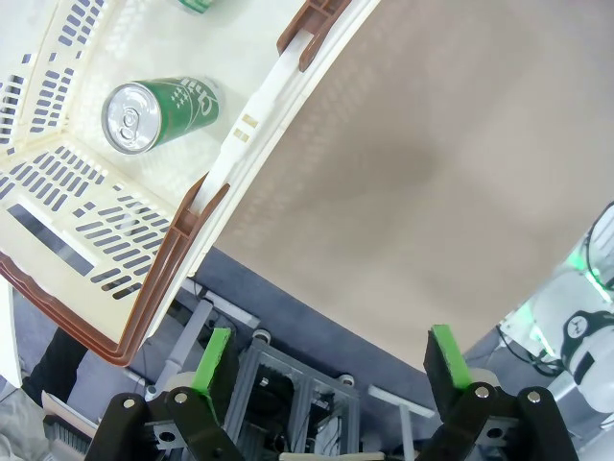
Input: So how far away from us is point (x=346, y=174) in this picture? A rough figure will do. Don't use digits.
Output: fourteen inches
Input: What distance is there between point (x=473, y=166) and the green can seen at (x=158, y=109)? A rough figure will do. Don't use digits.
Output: twelve inches
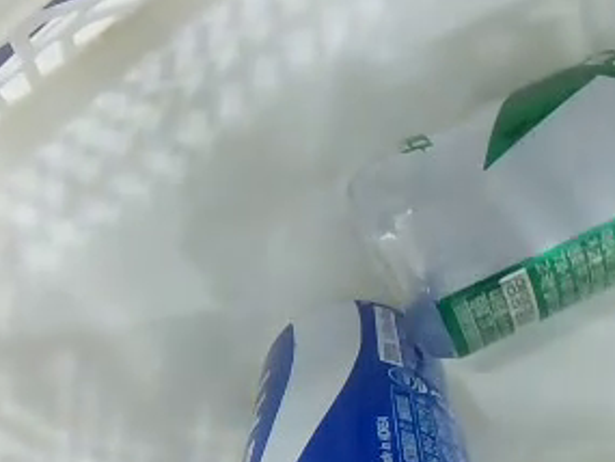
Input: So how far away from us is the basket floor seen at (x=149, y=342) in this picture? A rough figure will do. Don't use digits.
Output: nine inches
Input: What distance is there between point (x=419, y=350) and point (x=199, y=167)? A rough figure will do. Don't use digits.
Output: three inches
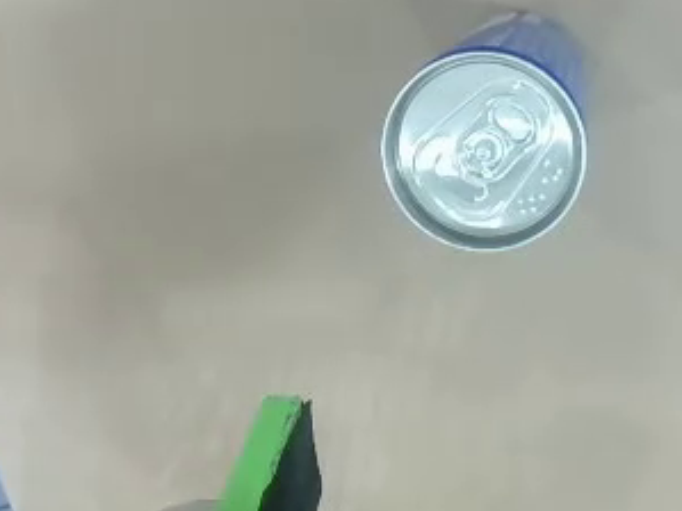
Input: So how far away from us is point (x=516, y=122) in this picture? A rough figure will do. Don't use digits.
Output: eight inches
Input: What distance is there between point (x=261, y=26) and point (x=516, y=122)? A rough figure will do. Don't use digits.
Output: seven inches
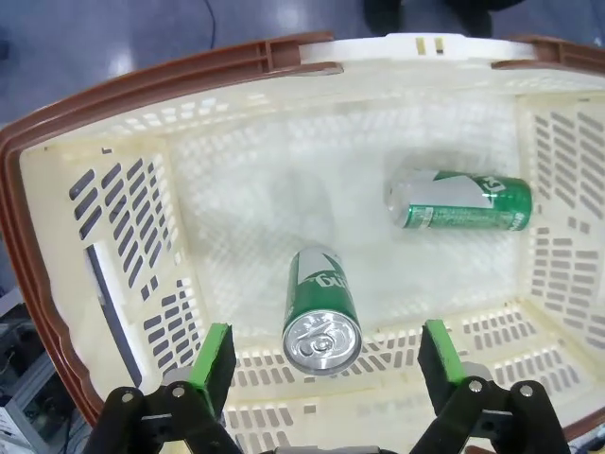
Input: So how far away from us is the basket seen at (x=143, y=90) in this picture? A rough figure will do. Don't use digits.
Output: four inches
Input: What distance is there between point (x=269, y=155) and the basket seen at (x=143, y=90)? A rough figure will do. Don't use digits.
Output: eight inches
